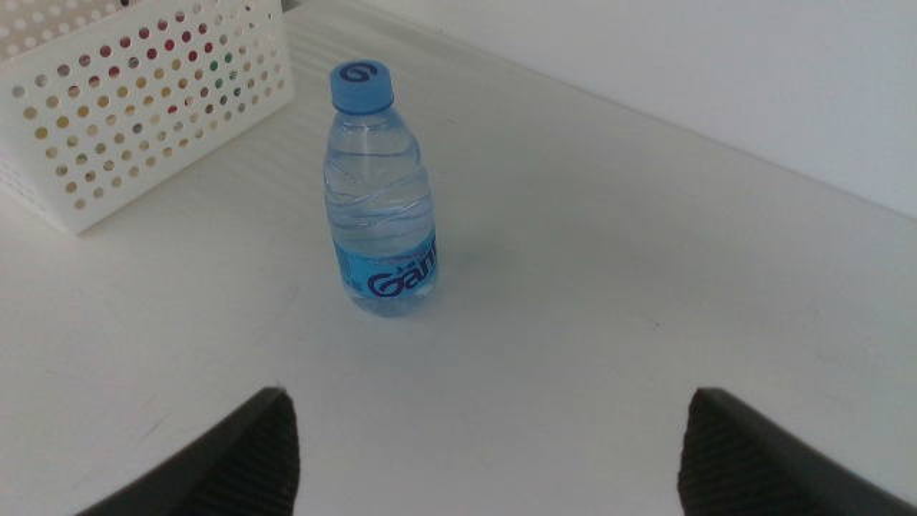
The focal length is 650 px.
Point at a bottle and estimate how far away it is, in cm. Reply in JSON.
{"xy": [380, 202], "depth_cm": 35.7}
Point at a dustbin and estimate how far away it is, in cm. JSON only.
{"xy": [131, 101], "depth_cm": 47.0}
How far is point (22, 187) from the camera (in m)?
0.46
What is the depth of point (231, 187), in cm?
52.8
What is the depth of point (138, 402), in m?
0.39
